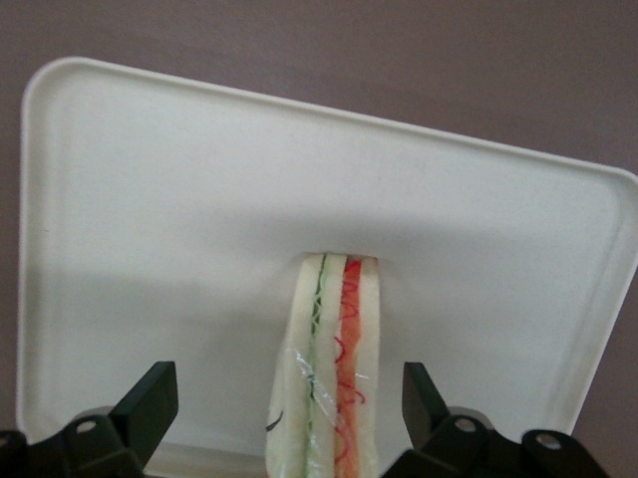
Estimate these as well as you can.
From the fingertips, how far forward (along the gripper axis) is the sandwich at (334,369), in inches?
1.0 inches or so.
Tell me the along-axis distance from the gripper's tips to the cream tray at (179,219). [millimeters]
Around 84 millimeters forward.
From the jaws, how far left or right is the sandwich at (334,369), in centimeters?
Probably 1.9 centimeters right.
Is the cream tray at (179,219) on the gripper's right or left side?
Left, no doubt.
